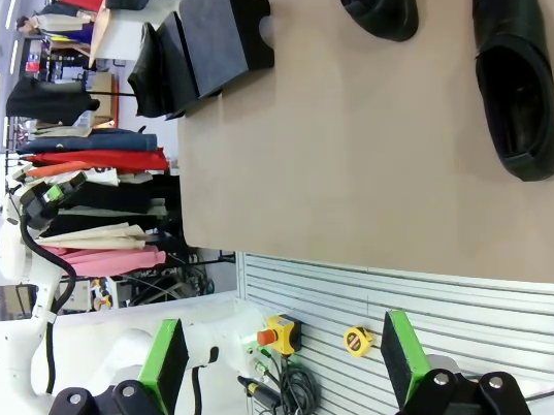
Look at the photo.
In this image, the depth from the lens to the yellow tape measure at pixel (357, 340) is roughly 71.8 centimeters.
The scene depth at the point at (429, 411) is 8.3 centimeters.
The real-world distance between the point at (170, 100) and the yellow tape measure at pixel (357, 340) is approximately 75.8 centimeters.
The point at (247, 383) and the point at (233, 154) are 71.5 centimeters apart.
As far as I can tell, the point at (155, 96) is 94.1 centimeters from the camera.
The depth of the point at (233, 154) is 84.7 centimeters.
